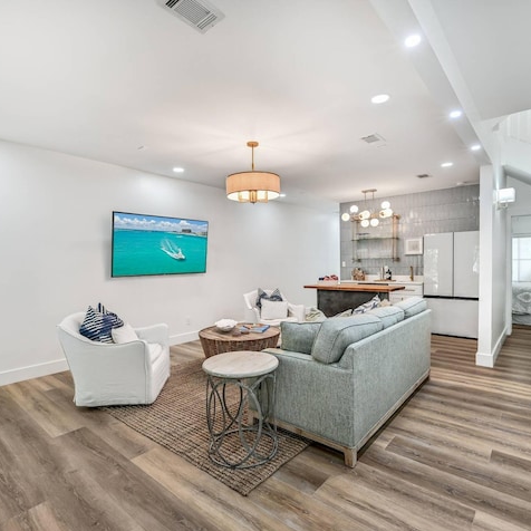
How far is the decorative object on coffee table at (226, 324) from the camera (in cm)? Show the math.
Edges: (214, 325), (237, 325)
Physical size ≈ 26.3 cm
Size in the image = 237 - 214 = 23 px
Focal length ≈ 340 px
Distance = focal length * physical size / size in the image = 340 * 26.3 / 23 = 388.8 cm
